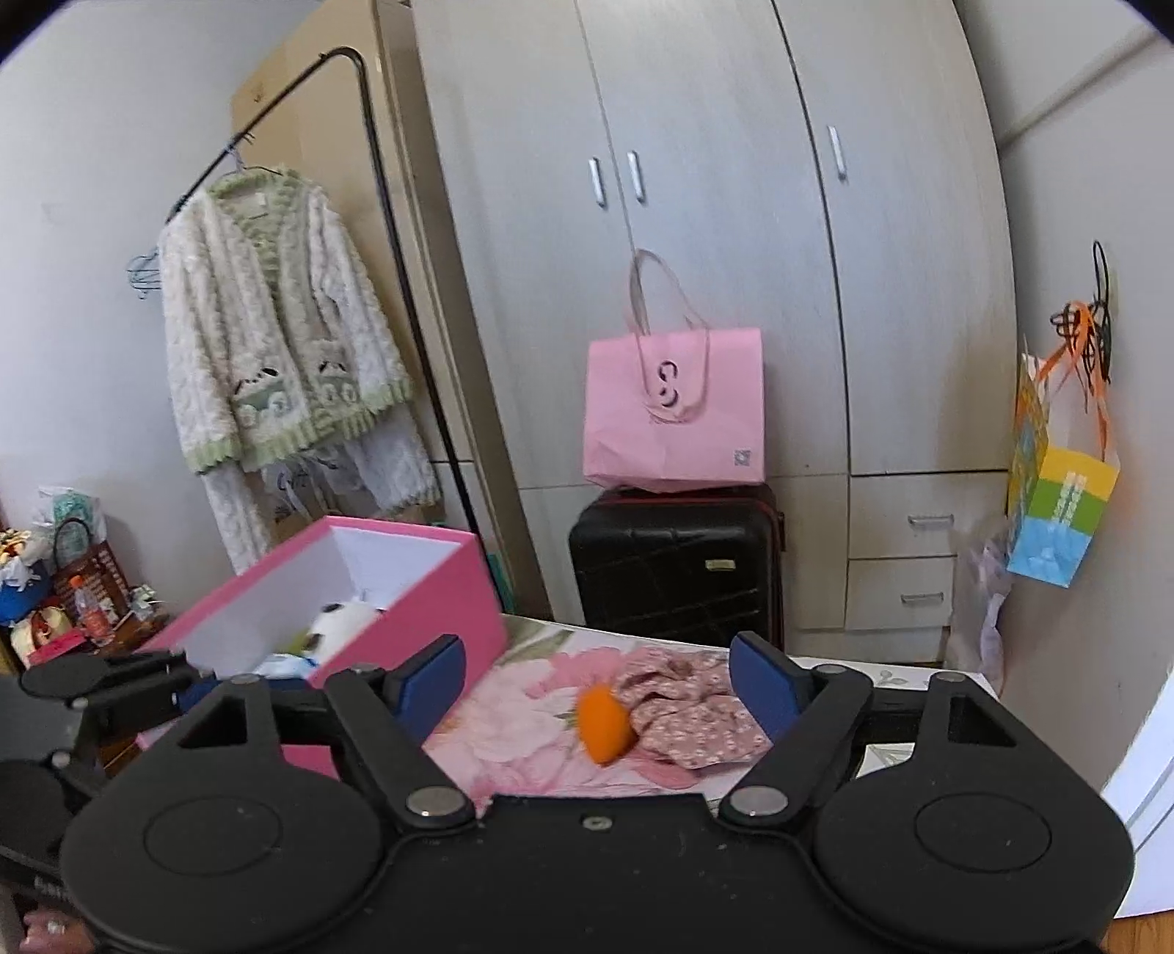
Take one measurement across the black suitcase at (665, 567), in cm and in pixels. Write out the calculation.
Actual span ≈ 35.7 cm
Endpoints: (575, 568), (780, 566)
Span in pixels = √((780 − 575)² + (568 − 566)²) = 205 px
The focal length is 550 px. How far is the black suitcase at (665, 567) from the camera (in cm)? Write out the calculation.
Distance = focal length × actual span / span in pixels = 550 × 35.7 / 205 = 95.8 cm
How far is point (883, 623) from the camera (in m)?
1.08
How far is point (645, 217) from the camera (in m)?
0.86
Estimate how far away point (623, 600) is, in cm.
95.9
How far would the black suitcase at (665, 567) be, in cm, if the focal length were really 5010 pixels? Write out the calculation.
Distance = focal length × actual span / span in pixels = 5010 × 35.7 / 205 = 872.5 cm
